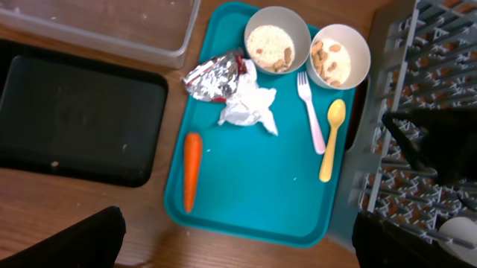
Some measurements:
The lateral move that lines the hand up with the foil wrapper @ (211, 81) is 4.7 centimeters to the left.
The Euclidean distance from the gripper fingertips to the teal tray @ (264, 198) is 36.1 centimeters.
The side of the gripper that the carrot @ (192, 144) is on is the left.
To be level with the carrot @ (192, 144), the gripper must still advance 28.2 centimeters.
